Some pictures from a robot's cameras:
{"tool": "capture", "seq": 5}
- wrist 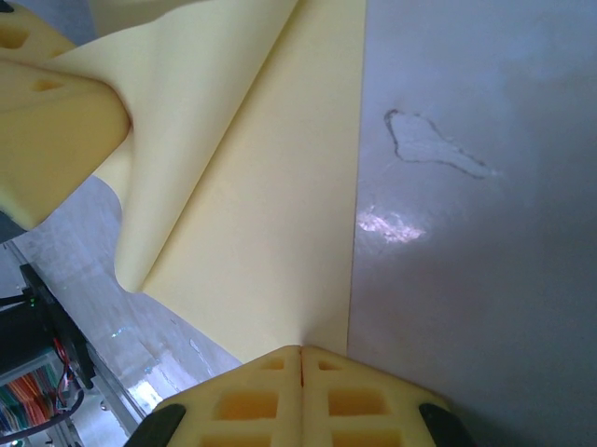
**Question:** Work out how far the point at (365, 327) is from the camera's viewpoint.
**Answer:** The distance between the lens and the point at (365, 327) is 2.9 in.

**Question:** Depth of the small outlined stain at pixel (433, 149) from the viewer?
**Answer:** Measured from the camera, the small outlined stain at pixel (433, 149) is 2.1 in away.

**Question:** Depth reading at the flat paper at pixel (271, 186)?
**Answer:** The image puts the flat paper at pixel (271, 186) at a depth of 3.2 in.

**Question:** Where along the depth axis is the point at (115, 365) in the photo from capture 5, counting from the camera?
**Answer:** From the lens, the point at (115, 365) in the photo from capture 5 is about 10.9 in away.

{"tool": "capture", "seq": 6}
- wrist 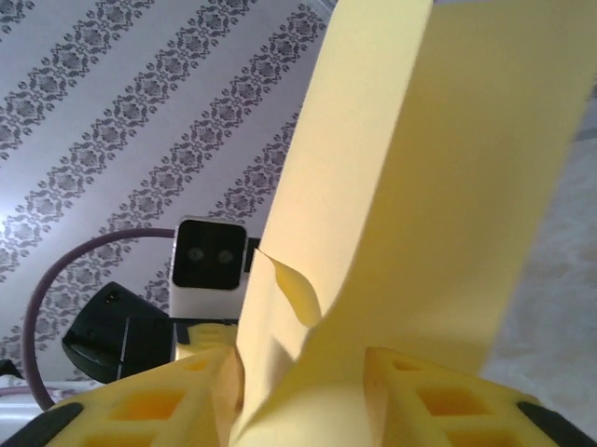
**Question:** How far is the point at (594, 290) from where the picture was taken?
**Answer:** The distance between the lens and the point at (594, 290) is 14.7 in.

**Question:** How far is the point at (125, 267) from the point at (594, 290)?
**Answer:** The point at (125, 267) and the point at (594, 290) sit about 27.6 in from each other.

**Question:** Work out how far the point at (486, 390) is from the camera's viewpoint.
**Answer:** The point at (486, 390) is at a depth of 2.7 in.

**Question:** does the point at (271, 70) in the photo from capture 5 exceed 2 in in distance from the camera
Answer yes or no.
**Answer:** Yes.

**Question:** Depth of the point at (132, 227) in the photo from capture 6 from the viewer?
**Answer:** The range from the camera to the point at (132, 227) in the photo from capture 6 is 27.3 in.

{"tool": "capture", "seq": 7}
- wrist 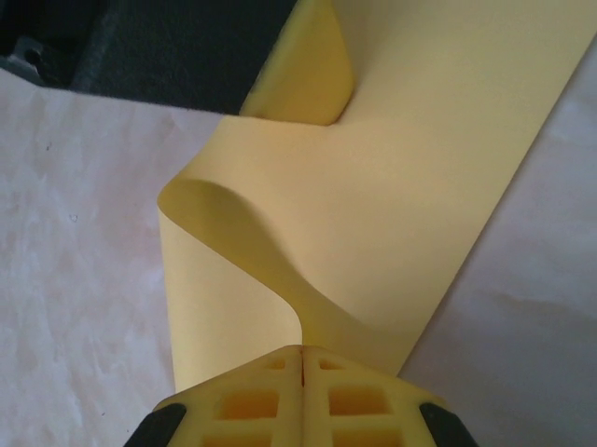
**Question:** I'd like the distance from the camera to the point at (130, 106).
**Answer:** The point at (130, 106) appears at a camera distance of 6.8 in.

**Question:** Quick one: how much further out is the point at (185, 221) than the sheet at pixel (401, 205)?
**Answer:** The extra depth of the point at (185, 221) over the sheet at pixel (401, 205) is 1.2 in.

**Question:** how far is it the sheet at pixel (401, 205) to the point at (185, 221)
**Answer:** distance from the sheet at pixel (401, 205) to the point at (185, 221) is roughly 3.0 in

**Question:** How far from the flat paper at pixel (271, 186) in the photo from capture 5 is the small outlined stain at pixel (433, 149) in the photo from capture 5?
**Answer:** The distance of the small outlined stain at pixel (433, 149) in the photo from capture 5 from the flat paper at pixel (271, 186) in the photo from capture 5 is about 1.5 in.

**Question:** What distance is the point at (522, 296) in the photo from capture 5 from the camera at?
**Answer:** In camera coordinates, the point at (522, 296) in the photo from capture 5 has a depth of 2.0 in.

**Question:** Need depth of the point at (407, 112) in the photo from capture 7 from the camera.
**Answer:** The depth of the point at (407, 112) in the photo from capture 7 is 4.1 in.

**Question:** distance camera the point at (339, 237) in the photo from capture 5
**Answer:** The point at (339, 237) in the photo from capture 5 appears at a camera distance of 2.8 in.

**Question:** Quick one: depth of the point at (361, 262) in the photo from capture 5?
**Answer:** The point at (361, 262) in the photo from capture 5 is at a depth of 2.7 in.

